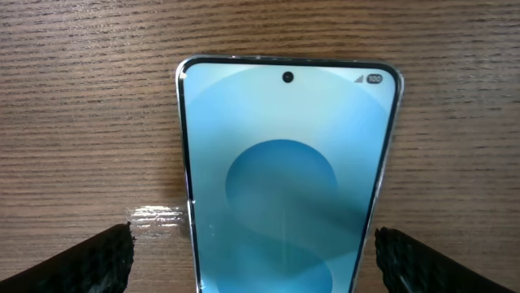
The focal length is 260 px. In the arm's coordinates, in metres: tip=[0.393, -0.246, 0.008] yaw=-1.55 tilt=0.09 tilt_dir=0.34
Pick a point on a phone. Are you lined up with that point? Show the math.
Phone: pixel (289, 163)
Going straight down, the gripper lands at: (258, 219)
Offset right in the image ≈ 0.011 m
Offset up in the image ≈ 0.026 m
Image right, in the arm's axes = (cos(yaw), sin(yaw)) = (cos(-1.55), sin(-1.55)) = (0.021, -1.000)
Image up, in the arm's axes = (-sin(yaw), cos(yaw)) = (1.000, 0.021)
Move = offset right * image right + offset up * image up = 0.011 * (0.021, -1.000) + 0.026 * (1.000, 0.021) = (0.026, -0.010) m
New position = tip + move = (0.393, -0.246) + (0.026, -0.010) = (0.419, -0.256) m
Distance to move = sqrt(0.026^2 + (-0.010)^2) = 0.028 m
Lined up (within 0.02 m)? 0.028 >= 0.02, so no
